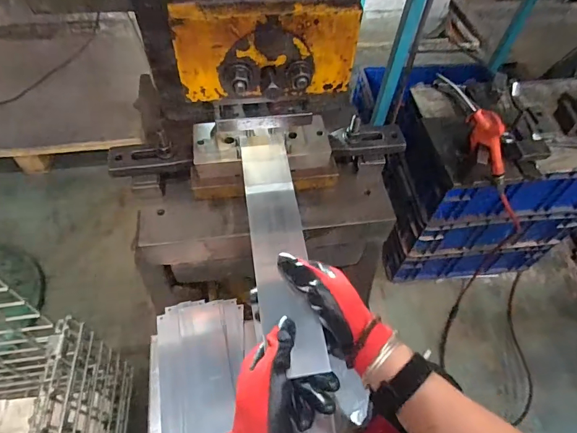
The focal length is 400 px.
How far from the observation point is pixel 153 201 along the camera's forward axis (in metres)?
0.56

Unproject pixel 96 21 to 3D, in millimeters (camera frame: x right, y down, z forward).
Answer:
(-748, -756, 1561)

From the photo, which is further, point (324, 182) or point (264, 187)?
point (324, 182)

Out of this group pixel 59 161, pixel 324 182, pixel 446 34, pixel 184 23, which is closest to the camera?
pixel 184 23

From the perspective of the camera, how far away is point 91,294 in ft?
3.94

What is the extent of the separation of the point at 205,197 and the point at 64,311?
0.86 m

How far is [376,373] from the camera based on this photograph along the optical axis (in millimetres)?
381

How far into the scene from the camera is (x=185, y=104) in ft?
2.24

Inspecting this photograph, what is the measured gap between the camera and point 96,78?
1.42m

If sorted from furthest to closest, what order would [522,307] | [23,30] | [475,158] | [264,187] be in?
[23,30], [522,307], [475,158], [264,187]

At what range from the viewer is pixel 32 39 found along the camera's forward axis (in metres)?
1.53

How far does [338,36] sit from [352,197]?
277 mm

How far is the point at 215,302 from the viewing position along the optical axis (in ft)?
2.07

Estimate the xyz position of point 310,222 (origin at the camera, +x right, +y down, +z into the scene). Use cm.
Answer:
(3.2, 0.9, 58.6)

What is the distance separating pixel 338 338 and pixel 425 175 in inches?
26.15

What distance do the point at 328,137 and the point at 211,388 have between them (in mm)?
393

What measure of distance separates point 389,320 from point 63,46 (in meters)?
1.55

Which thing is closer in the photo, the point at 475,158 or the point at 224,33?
the point at 224,33

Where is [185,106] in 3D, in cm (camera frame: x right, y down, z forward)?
(-17.5, -18.8, 68.5)

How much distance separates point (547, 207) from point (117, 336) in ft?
3.92

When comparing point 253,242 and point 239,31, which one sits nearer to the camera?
point 239,31

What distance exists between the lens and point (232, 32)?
35.1cm

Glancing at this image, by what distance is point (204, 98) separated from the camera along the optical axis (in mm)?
402
